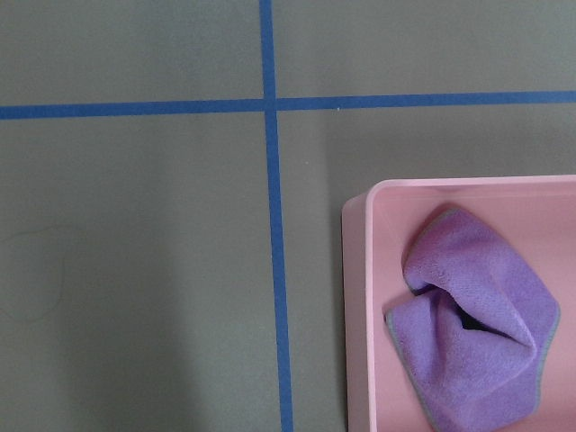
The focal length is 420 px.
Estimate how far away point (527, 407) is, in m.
0.349
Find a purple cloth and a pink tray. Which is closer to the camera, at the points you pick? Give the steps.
Purple cloth: pixel (472, 335), depth ≈ 30.4 cm
Pink tray: pixel (531, 211), depth ≈ 36.7 cm
Comparison: 30.4 < 36.7
Closer: purple cloth
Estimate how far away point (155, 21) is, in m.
0.330
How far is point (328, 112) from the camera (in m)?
0.347
